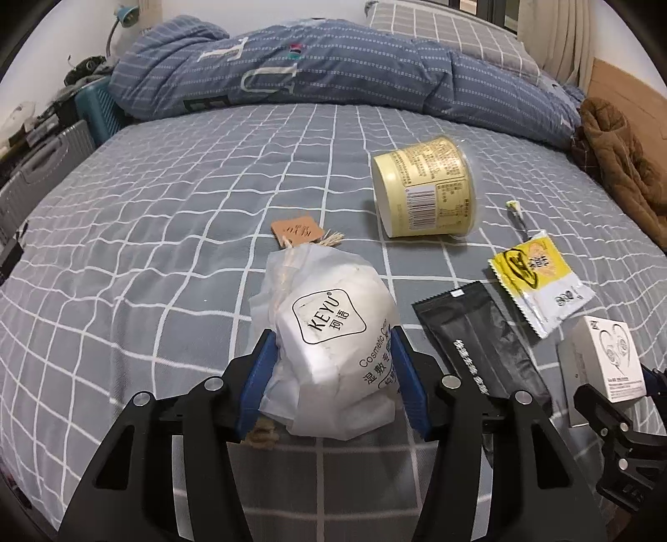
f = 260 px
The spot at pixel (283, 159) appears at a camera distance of 29.7cm.
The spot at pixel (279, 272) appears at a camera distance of 12.6cm.
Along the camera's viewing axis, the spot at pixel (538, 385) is 11.3cm out.
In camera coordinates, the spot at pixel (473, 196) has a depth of 14.7cm.
